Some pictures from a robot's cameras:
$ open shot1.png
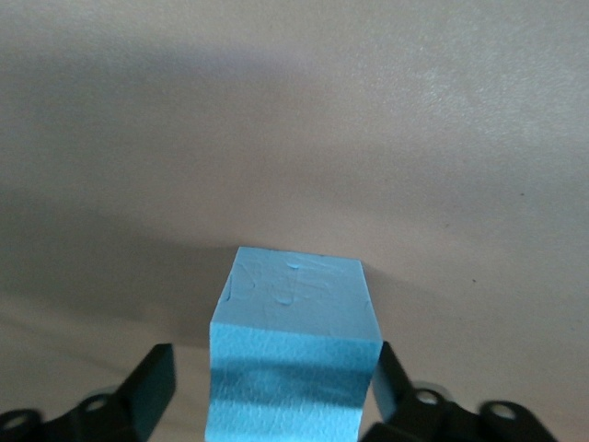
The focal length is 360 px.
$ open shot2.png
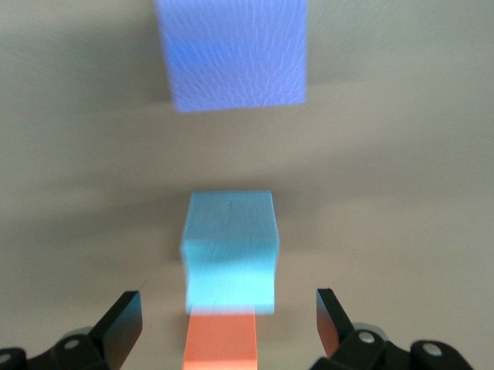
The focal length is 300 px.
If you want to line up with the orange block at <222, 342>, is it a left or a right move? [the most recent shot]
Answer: left
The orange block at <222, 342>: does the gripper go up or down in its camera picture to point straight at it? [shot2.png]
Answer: down
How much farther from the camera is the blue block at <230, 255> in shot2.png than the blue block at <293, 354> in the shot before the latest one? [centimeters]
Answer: 6.0
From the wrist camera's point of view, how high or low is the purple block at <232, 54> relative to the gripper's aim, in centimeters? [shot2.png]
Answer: 11.9 up
